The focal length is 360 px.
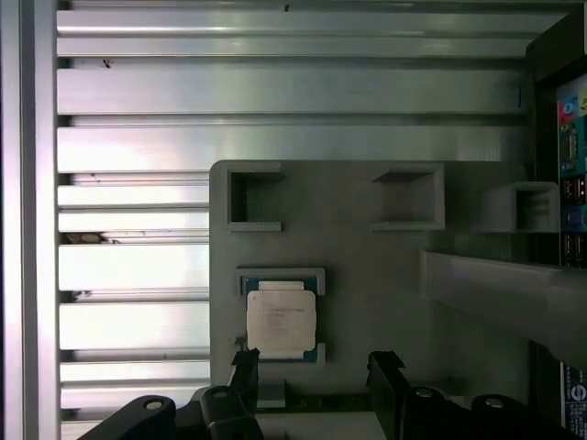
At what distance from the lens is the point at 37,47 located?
0.24 meters

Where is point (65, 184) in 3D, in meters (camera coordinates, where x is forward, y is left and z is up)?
(0.244, 0.155, 0.027)

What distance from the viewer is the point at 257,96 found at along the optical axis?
0.807ft

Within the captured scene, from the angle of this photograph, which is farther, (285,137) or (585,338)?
(285,137)

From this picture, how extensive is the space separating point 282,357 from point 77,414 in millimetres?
148

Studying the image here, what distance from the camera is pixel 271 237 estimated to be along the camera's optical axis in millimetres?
240

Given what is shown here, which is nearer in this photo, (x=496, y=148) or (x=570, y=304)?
(x=570, y=304)

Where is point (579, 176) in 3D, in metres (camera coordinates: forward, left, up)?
(0.218, -0.174, 0.029)

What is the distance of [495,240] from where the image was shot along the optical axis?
0.803ft

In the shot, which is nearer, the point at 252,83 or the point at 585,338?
the point at 585,338

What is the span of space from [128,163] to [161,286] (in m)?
0.09

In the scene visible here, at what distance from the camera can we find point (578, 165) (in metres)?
0.22

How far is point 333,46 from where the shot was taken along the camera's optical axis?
248 millimetres

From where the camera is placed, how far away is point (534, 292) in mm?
132

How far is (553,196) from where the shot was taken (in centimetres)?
20.8

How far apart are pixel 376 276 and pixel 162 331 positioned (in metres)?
0.15

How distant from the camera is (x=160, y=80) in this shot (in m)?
0.24

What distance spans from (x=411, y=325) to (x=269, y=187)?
13.3 cm

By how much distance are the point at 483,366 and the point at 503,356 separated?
0.61 inches

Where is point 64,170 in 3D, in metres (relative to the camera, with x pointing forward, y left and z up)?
(0.242, 0.154, 0.036)

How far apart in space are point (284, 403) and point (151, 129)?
19.6cm
